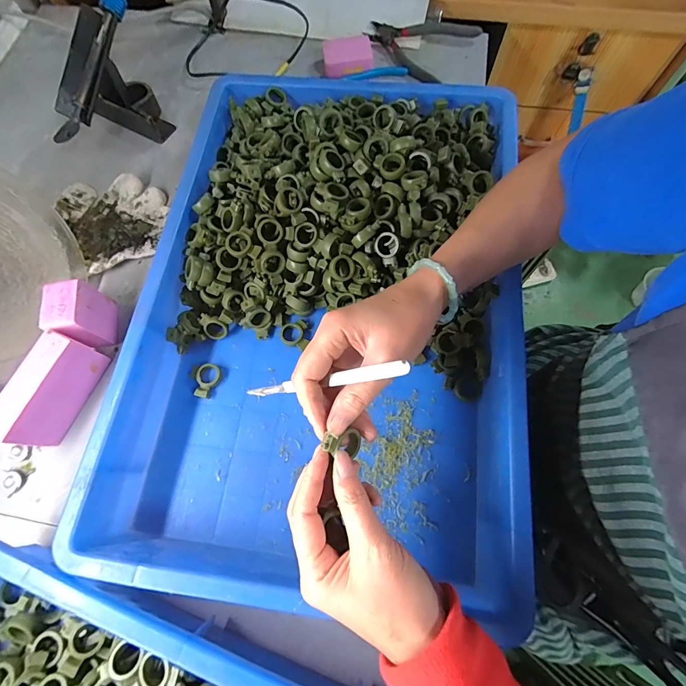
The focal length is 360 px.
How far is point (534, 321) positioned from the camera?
1.247m

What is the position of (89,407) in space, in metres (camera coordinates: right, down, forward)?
(-0.290, 0.073, 0.415)

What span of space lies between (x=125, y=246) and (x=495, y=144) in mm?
474

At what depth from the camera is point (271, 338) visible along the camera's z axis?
1.392 feet

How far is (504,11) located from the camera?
24.30 inches

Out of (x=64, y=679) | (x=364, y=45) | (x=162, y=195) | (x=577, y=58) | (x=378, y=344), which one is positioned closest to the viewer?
(x=378, y=344)

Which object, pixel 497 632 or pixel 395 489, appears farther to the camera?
pixel 395 489

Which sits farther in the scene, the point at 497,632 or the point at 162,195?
the point at 162,195

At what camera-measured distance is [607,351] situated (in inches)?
11.75

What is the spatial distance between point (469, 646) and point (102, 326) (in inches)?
17.52

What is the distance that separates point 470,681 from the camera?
20.2cm

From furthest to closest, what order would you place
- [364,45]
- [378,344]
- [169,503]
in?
[364,45], [169,503], [378,344]

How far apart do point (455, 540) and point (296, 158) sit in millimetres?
428

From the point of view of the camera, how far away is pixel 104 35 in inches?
18.59

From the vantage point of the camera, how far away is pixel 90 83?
479 mm

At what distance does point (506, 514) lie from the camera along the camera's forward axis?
0.295 metres

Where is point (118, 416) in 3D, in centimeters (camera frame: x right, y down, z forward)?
(-20.5, 6.7, 33.2)

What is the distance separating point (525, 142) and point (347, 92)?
1.921 ft

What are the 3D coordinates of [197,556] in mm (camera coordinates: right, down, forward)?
(-128, 188, 320)

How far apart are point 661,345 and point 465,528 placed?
227mm

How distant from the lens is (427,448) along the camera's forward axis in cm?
37.2

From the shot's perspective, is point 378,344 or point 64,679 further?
point 64,679

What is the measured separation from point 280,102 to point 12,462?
52.1 centimetres
